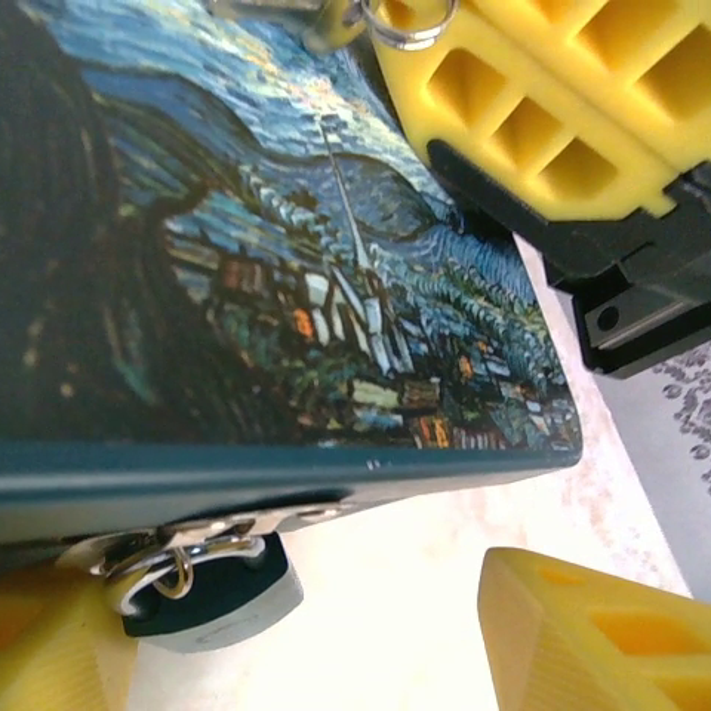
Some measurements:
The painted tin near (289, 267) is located 5.4 centimeters from the end effector's fingertips.
